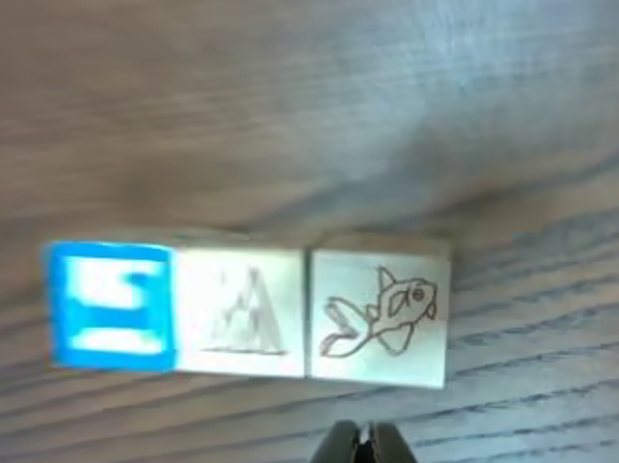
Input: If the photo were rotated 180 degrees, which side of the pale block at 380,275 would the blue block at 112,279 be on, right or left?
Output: Right.
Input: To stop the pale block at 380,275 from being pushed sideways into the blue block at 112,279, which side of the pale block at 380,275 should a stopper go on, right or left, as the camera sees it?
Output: Left.
